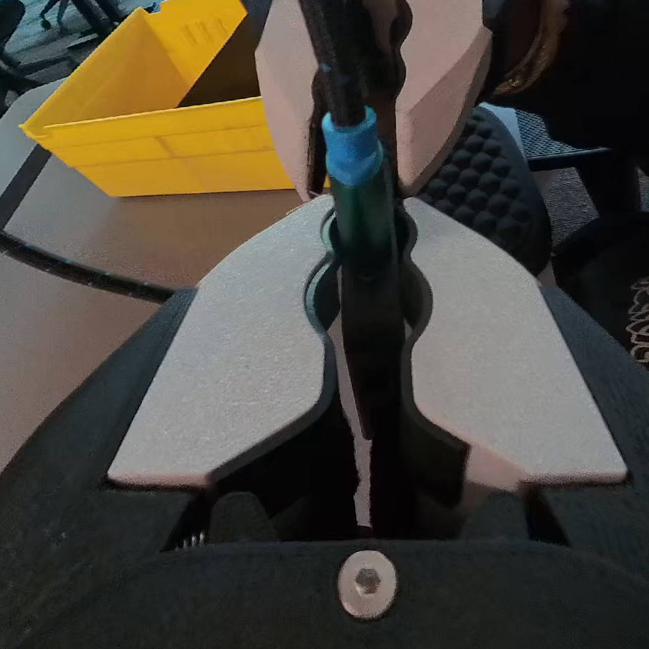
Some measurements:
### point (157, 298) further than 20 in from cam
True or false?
false

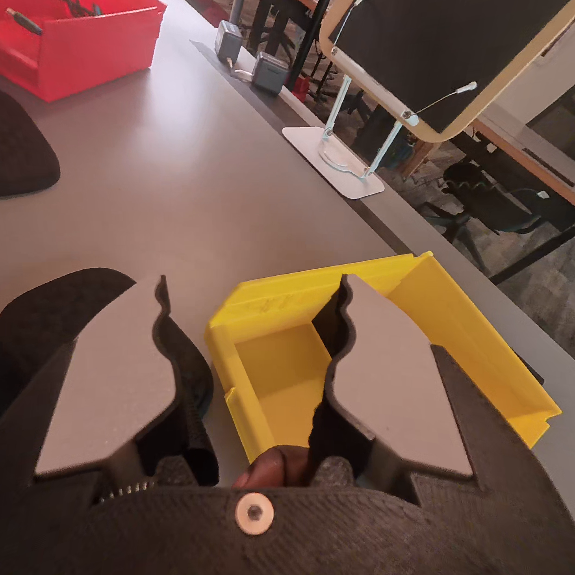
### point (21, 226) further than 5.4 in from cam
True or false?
true

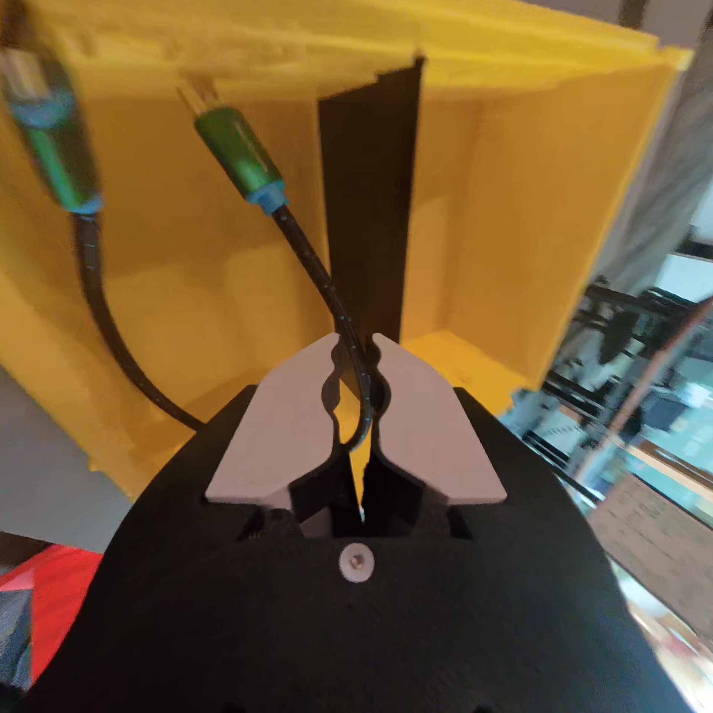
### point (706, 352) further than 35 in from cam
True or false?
true

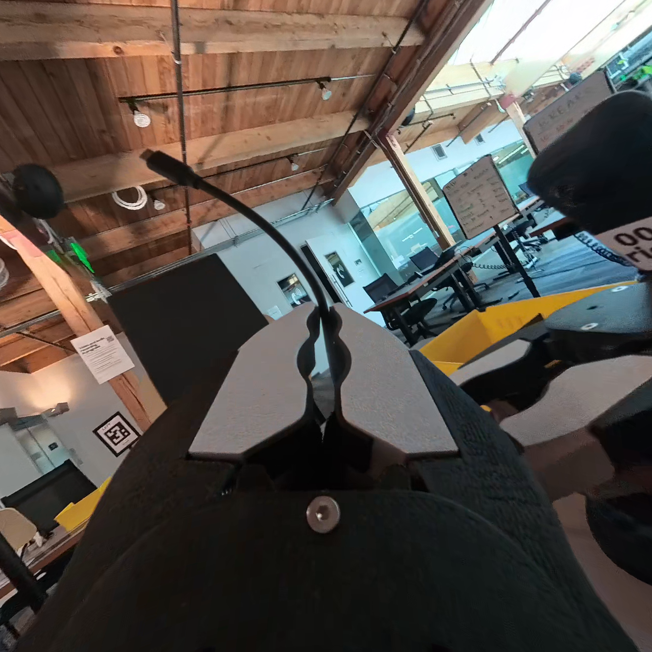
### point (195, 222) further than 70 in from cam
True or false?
true

